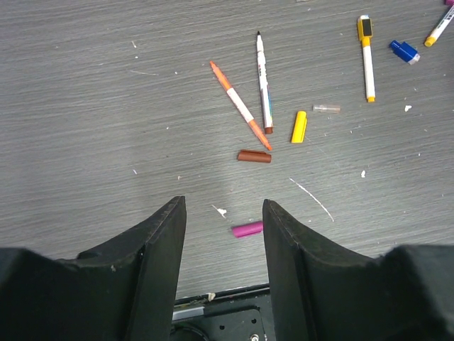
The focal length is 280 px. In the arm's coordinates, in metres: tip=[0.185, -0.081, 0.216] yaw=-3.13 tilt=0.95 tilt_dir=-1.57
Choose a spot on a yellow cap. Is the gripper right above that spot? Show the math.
Yellow cap: pixel (301, 121)
Going straight down, the gripper lands at: (221, 195)
Gap right in the image ~ 0.100 m
Gap up in the image ~ 0.095 m
Image right, in the arm's axes = (cos(yaw), sin(yaw)) = (cos(-3.13), sin(-3.13)) = (-1.000, -0.012)
Image up, in the arm's axes = (-sin(yaw), cos(yaw)) = (0.012, -1.000)
Move = gap right * image right + gap up * image up = 0.100 * (-1.000, -0.012) + 0.095 * (0.012, -1.000) = (-0.099, -0.096) m
New position = tip + move = (0.185, -0.081) + (-0.099, -0.096) = (0.086, -0.177) m
Distance to move = sqrt((-0.099)**2 + (-0.096)**2) = 0.138 m
Lined up (within 0.02 m)? 0.138 >= 0.02, so no
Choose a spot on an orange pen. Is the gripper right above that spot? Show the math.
Orange pen: pixel (223, 79)
Going straight down, the gripper lands at: (221, 195)
Gap right in the image ~ 0.000 m
Gap up in the image ~ 0.147 m
Image right, in the arm's axes = (cos(yaw), sin(yaw)) = (cos(-3.13), sin(-3.13)) = (-1.000, -0.012)
Image up, in the arm's axes = (-sin(yaw), cos(yaw)) = (0.012, -1.000)
Move = gap right * image right + gap up * image up = 0.000 * (-1.000, -0.012) + 0.147 * (0.012, -1.000) = (0.002, -0.147) m
New position = tip + move = (0.185, -0.081) + (0.002, -0.147) = (0.187, -0.228) m
Distance to move = sqrt(0.002**2 + (-0.147)**2) = 0.147 m
Lined up (within 0.02 m)? 0.147 >= 0.02, so no
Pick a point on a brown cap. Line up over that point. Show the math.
Brown cap: pixel (246, 155)
Going straight down, the gripper lands at: (221, 195)
Gap right in the image ~ 0.031 m
Gap up in the image ~ 0.050 m
Image right, in the arm's axes = (cos(yaw), sin(yaw)) = (cos(-3.13), sin(-3.13)) = (-1.000, -0.012)
Image up, in the arm's axes = (-sin(yaw), cos(yaw)) = (0.012, -1.000)
Move = gap right * image right + gap up * image up = 0.031 * (-1.000, -0.012) + 0.050 * (0.012, -1.000) = (-0.030, -0.050) m
New position = tip + move = (0.185, -0.081) + (-0.030, -0.050) = (0.155, -0.131) m
Distance to move = sqrt((-0.030)**2 + (-0.050)**2) = 0.058 m
Lined up before the move (within 0.02 m)? 0.058 >= 0.02, so no
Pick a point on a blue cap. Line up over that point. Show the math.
Blue cap: pixel (407, 53)
Going straight down, the gripper lands at: (221, 195)
Gap right in the image ~ 0.237 m
Gap up in the image ~ 0.185 m
Image right, in the arm's axes = (cos(yaw), sin(yaw)) = (cos(-3.13), sin(-3.13)) = (-1.000, -0.012)
Image up, in the arm's axes = (-sin(yaw), cos(yaw)) = (0.012, -1.000)
Move = gap right * image right + gap up * image up = 0.237 * (-1.000, -0.012) + 0.185 * (0.012, -1.000) = (-0.235, -0.188) m
New position = tip + move = (0.185, -0.081) + (-0.235, -0.188) = (-0.050, -0.269) m
Distance to move = sqrt((-0.235)**2 + (-0.188)**2) = 0.301 m
Lined up before the move (within 0.02 m)? 0.301 >= 0.02, so no
